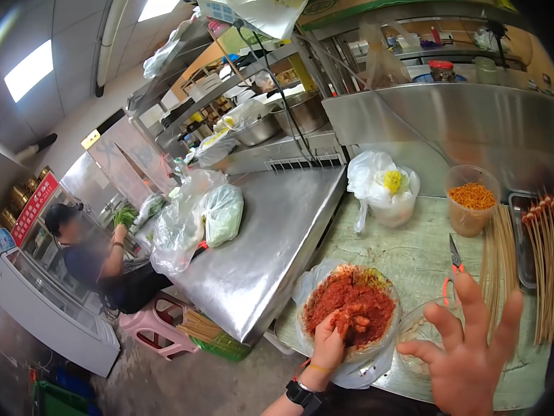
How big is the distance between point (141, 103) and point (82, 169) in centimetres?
262.0

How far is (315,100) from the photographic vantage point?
642 mm

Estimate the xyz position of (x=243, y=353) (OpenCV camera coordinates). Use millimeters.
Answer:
(-178, 800, 967)

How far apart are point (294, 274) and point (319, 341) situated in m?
0.213

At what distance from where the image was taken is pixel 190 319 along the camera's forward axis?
95.3 centimetres

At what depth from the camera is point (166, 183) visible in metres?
3.503

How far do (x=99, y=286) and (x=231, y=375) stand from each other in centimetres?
93.1

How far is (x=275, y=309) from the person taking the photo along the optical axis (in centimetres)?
47.3

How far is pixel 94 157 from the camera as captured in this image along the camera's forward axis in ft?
8.505

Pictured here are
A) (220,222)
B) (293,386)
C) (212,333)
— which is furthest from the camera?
(212,333)

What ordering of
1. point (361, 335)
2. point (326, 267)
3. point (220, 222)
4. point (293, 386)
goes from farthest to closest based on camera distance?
1. point (220, 222)
2. point (326, 267)
3. point (361, 335)
4. point (293, 386)

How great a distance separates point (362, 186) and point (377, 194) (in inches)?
1.69

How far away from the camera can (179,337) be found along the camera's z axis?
1.117m

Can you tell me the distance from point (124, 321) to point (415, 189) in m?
1.604

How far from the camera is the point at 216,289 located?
532mm

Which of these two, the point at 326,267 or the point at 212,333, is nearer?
the point at 326,267

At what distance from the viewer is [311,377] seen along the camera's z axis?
277 mm

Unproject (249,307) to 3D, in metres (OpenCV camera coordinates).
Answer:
(-0.062, 0.225, 0.444)

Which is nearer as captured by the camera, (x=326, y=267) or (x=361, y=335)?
(x=361, y=335)

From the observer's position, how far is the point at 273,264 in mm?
508

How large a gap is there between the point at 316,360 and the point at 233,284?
0.972ft

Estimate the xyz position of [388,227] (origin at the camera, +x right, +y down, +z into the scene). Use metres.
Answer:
(0.319, 0.052, 0.551)

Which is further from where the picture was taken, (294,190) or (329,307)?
(294,190)
